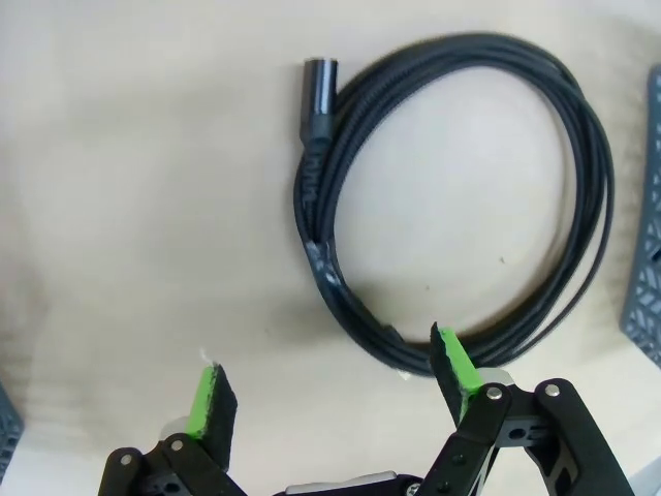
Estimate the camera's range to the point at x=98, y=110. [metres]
Somewhere near 0.132 meters.

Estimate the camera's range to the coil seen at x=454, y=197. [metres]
Somewhere near 0.167 meters.

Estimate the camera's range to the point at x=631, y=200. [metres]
Somewhere near 0.182 meters.

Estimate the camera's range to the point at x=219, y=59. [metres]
Somewhere near 0.133 meters.

